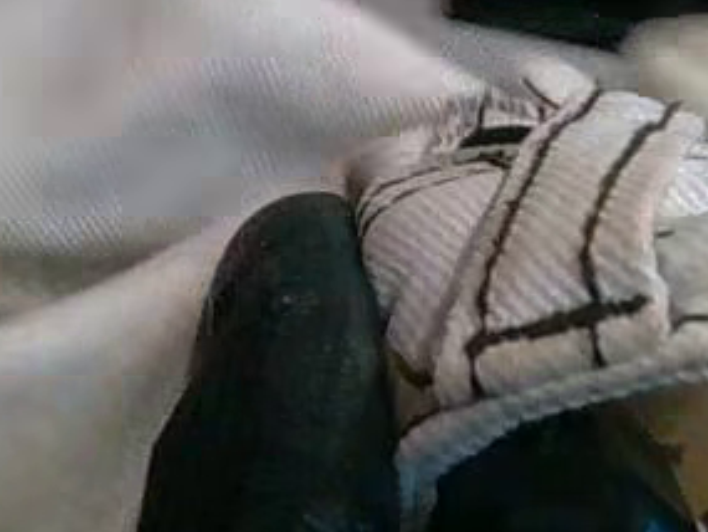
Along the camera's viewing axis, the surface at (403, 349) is 0.070 m out.
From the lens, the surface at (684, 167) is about 0.068 m away.
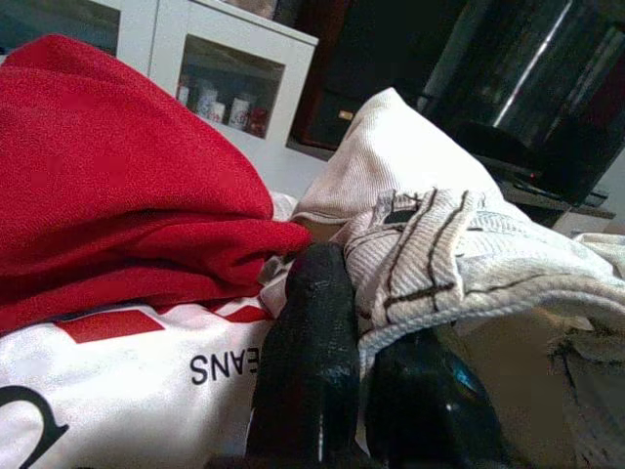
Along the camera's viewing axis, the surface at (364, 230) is 0.091 m out.
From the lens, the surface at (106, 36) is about 0.833 m away.
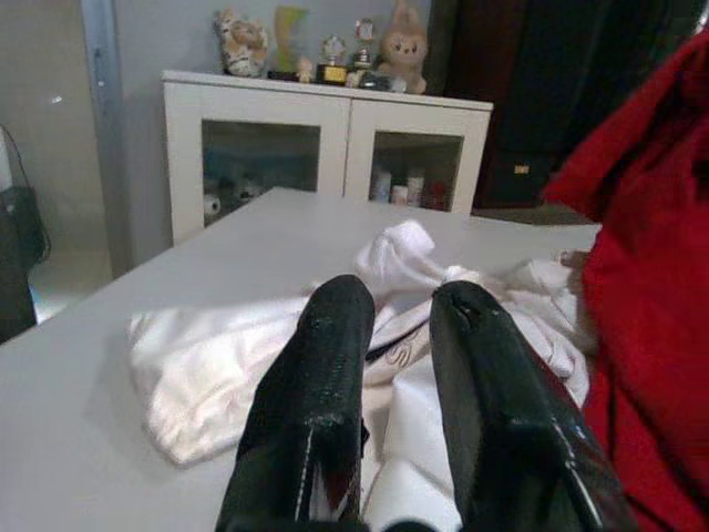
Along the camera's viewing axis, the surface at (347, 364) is 0.068 m out.
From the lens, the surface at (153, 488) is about 0.211 m away.
